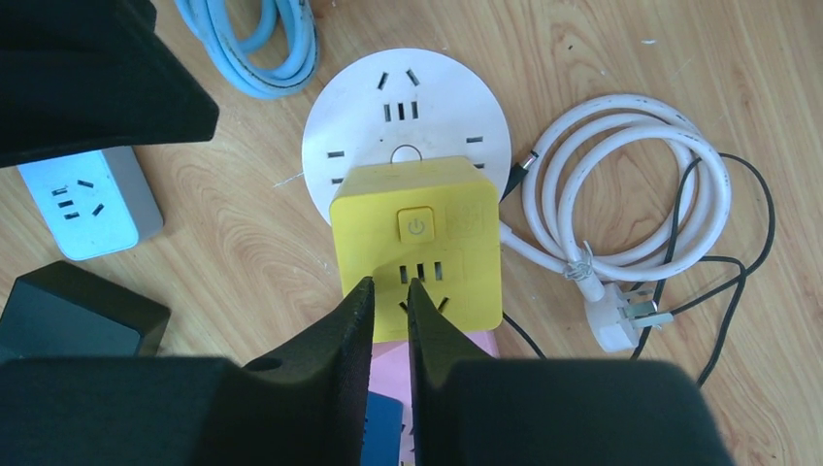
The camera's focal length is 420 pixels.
Q1. Starting at the middle of the photo, does the path to the white charger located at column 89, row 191 head towards or away from the right border?
A1. away from

Q2. Is it untrue that the round white socket disc is not right of the white charger?
A2. yes

Q3. Which side of the yellow plastic cube socket would I tap, left or right as seen in the image, to move it closer to the plug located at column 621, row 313?
A3. left

Q4. To drag a selection box from the center of the white charger to the center of the plug in top-origin pixel coordinates, would the y displacement be negative or positive?
A4. positive

Q5. Suppose you stand behind the camera facing the same way. Which shoulder, right or left, is the plug farther from?
A5. left

Q6. Is it correct to say that the yellow plastic cube socket sits nearer to the camera than the plug?
A6. yes

